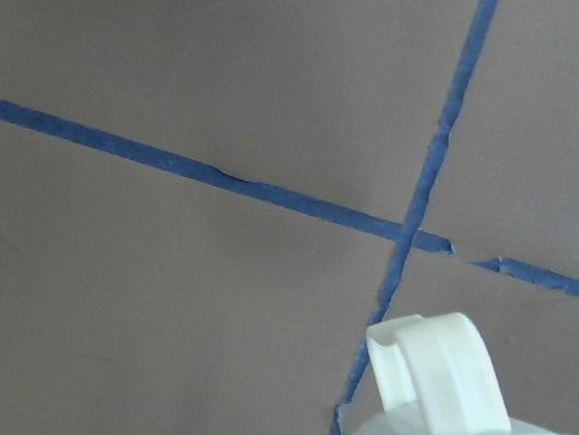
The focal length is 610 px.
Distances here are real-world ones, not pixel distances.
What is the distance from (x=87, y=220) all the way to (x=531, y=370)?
26.5 cm

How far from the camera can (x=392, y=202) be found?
12.99 inches

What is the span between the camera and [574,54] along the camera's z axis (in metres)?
0.33

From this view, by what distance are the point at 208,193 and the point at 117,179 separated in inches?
1.85

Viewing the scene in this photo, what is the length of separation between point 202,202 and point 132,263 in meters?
0.05

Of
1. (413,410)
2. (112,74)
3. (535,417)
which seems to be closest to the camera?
(413,410)

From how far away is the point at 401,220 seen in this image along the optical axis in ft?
1.09

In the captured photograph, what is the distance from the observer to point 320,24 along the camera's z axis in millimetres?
314

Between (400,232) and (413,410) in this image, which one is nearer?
(413,410)

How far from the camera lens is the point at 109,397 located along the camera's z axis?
0.33m

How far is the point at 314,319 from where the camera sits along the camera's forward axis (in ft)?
1.10

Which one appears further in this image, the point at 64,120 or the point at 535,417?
the point at 535,417

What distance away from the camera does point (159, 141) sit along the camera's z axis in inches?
12.40

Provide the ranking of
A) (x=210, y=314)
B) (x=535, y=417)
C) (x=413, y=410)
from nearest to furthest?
(x=413, y=410)
(x=210, y=314)
(x=535, y=417)

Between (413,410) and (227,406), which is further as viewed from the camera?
(227,406)

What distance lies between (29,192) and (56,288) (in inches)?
2.04

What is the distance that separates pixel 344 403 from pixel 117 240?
156mm

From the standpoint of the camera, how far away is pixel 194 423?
0.34m

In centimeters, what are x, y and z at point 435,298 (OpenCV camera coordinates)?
(8.3, 4.6, 33.9)

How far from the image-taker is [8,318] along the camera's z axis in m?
0.32

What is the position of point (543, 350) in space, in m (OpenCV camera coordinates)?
(0.149, 0.078, 0.350)

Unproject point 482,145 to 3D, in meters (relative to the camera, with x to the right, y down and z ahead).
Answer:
(0.105, -0.039, 0.330)
